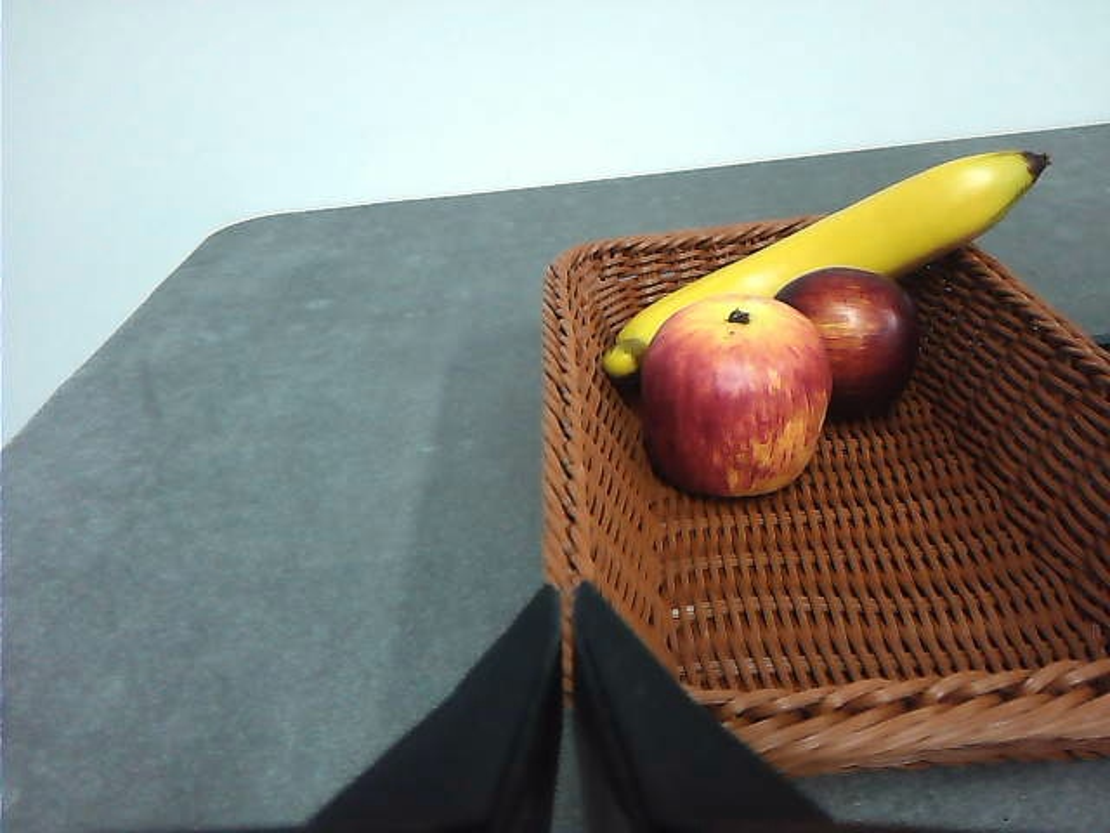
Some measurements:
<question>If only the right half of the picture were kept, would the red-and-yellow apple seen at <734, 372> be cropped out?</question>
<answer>no</answer>
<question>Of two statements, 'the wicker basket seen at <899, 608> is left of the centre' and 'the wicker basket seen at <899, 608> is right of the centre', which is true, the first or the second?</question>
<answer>the second</answer>
